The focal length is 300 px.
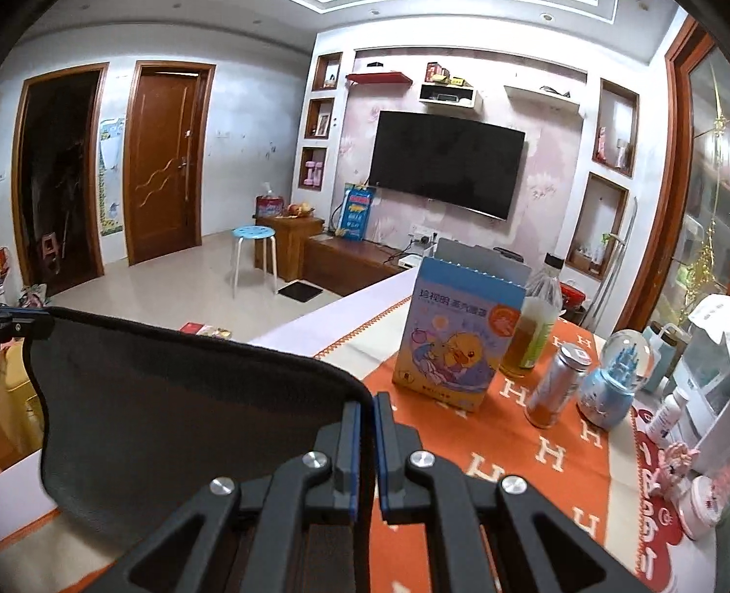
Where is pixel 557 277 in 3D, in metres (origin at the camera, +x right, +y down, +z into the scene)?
(0.278, -0.034, 0.368)

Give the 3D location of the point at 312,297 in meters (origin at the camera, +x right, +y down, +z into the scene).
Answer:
(-0.394, 0.003, 2.218)

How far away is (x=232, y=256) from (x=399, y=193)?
171.7 cm

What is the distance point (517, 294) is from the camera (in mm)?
284

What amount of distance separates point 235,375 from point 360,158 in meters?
2.446

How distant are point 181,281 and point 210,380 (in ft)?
8.211

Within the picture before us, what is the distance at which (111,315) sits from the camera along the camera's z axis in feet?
5.156

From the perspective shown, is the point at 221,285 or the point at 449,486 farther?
the point at 221,285

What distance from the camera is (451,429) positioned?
317mm

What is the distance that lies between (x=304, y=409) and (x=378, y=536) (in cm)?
16.6

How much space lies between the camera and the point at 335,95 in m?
2.139

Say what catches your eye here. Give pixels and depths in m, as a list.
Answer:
- orange H-patterned cloth (521, 455): 0.282 m
- snow globe (614, 372): 0.323 m
- can (557, 382): 0.304 m
- bottle (535, 324): 0.386 m
- blue duck box (455, 336): 0.323 m

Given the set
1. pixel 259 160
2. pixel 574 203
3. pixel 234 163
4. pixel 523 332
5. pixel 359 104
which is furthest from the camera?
pixel 259 160

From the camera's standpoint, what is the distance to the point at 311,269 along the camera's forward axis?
2.413 metres

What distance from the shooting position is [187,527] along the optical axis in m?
0.047

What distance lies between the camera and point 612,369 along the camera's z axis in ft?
1.073

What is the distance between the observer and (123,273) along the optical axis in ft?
7.106

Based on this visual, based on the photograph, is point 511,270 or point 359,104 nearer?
point 511,270
